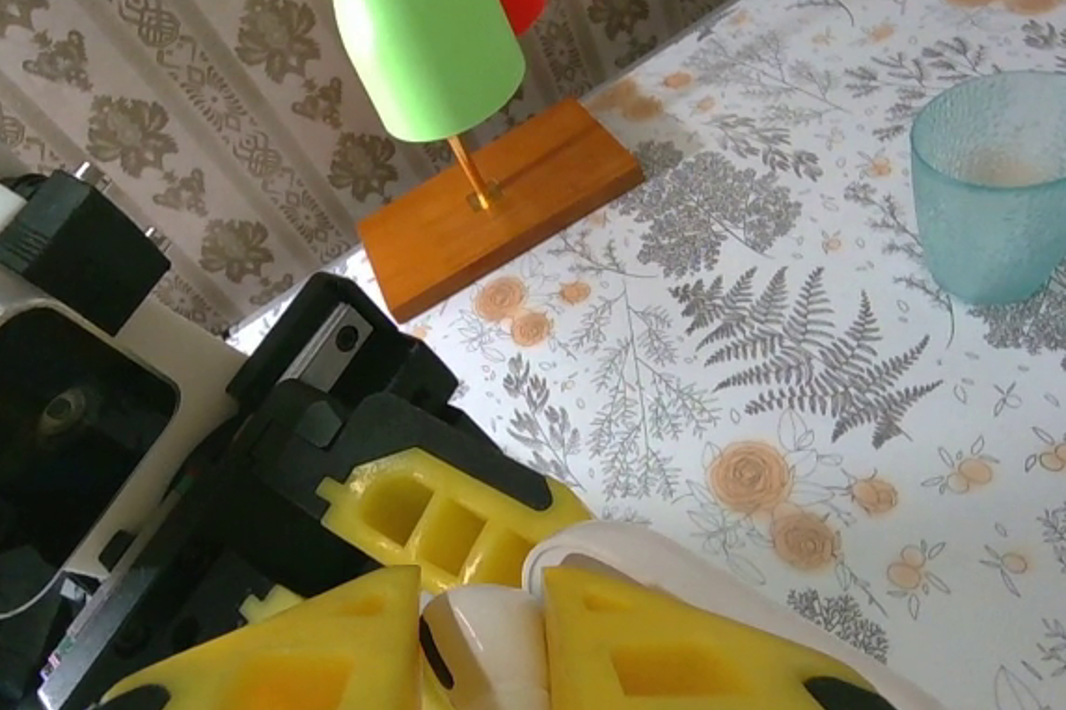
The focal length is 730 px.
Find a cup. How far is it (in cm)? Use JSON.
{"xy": [988, 138], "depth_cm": 35.7}
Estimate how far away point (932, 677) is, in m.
0.294
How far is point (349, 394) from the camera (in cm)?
16.2
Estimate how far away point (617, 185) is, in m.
0.531
